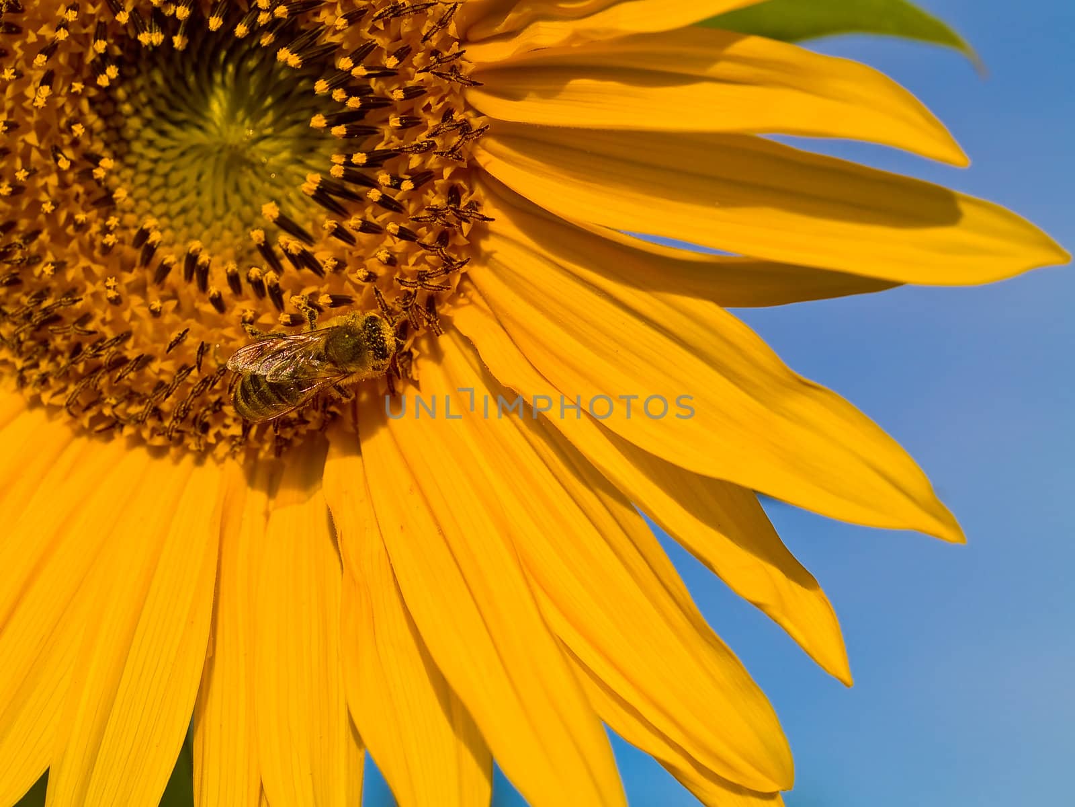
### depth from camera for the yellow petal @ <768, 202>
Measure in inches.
around 4 inches

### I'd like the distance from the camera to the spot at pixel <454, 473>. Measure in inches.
around 5 inches

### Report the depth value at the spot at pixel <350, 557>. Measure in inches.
around 5 inches

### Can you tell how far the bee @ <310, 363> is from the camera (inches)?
around 5 inches

